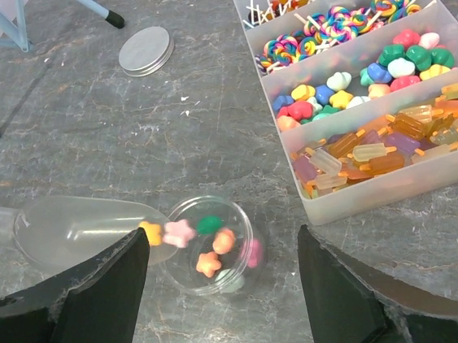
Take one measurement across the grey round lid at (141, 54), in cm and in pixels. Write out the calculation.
Physical size ≈ 8.2 cm
Edge pixels: (121, 68), (169, 36)
Apparent size = √((169 - 121)² + (68 - 36)²) = 58 px
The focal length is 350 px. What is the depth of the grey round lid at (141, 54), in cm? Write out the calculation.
Depth = focal length × physical size / apparent size = 350 × 8.2 / 58 = 49.5 cm
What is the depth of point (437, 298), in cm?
7.7
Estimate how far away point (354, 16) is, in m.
0.36
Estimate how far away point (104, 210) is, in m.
0.26
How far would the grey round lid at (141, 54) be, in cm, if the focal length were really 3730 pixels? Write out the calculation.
Depth = focal length × physical size / apparent size = 3730 × 8.2 / 58 = 527.3 cm
